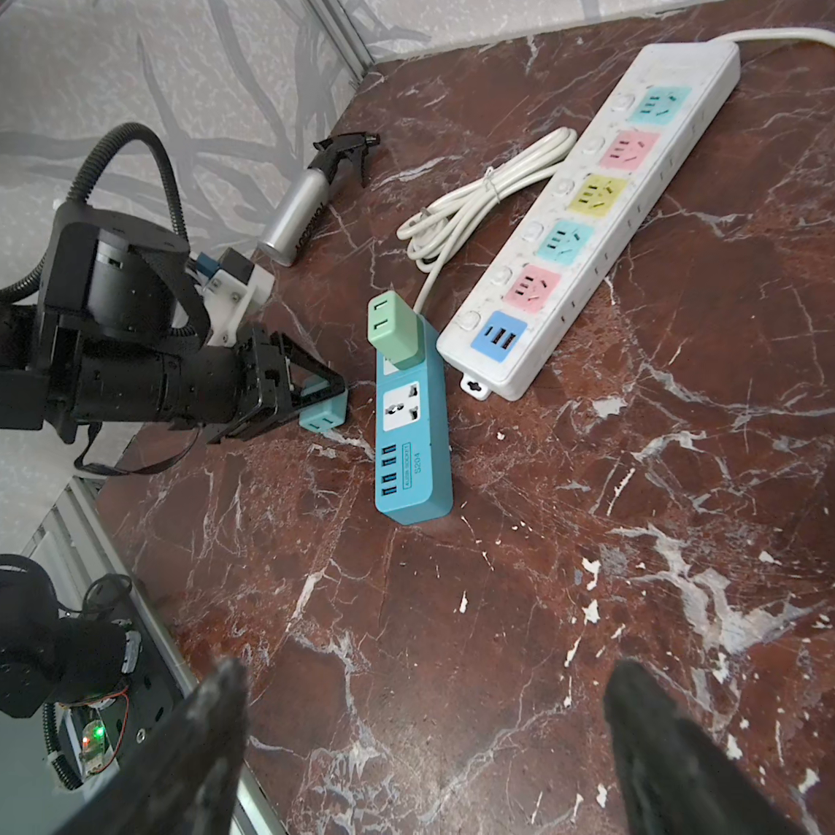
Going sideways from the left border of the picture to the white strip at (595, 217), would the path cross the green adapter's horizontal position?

Yes.

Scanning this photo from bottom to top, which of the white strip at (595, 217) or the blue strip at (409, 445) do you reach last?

The white strip.

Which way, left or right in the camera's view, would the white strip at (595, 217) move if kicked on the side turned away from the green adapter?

Left.

